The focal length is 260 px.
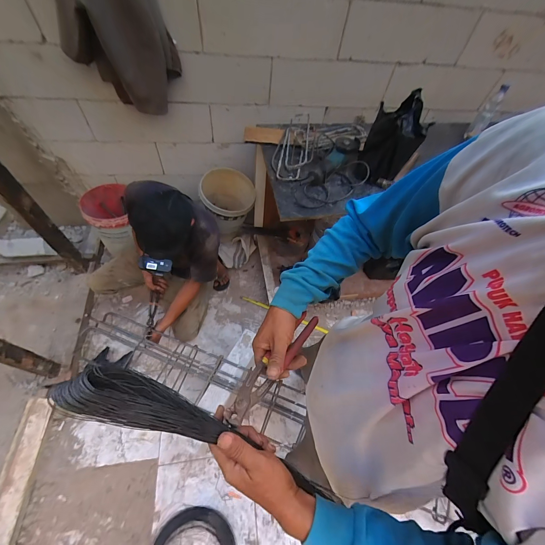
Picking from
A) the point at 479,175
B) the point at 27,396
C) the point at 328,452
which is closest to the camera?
the point at 479,175

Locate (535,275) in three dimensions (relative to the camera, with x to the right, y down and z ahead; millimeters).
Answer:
(178, 2, 175)

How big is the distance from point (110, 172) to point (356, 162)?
1.43 meters

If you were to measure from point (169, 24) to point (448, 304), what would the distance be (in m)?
1.50

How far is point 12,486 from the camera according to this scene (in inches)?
39.76

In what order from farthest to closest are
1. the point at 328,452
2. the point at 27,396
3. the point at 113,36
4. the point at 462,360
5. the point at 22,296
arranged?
1. the point at 22,296
2. the point at 27,396
3. the point at 113,36
4. the point at 328,452
5. the point at 462,360

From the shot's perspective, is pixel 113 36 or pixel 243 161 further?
pixel 243 161

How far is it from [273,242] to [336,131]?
0.75 meters

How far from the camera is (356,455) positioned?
1.280 ft

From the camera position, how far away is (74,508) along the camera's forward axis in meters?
1.03

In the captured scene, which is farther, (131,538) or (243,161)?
(243,161)

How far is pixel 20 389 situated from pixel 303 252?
5.232 feet

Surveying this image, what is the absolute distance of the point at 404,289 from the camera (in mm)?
301

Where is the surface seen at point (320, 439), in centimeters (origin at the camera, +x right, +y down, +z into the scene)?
(9.8, 34.1, 53.0)

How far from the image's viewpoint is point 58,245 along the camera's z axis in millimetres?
1352

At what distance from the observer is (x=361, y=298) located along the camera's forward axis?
1640 mm

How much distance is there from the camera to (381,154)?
0.97 metres

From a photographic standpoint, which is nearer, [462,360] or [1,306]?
[462,360]

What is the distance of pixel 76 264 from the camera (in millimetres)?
1475

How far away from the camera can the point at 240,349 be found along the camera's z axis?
120.9 centimetres

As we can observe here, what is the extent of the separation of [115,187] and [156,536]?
1.74 m

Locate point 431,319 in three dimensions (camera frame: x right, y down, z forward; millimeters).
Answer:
(154, 45, 252)

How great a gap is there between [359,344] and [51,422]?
1457 millimetres
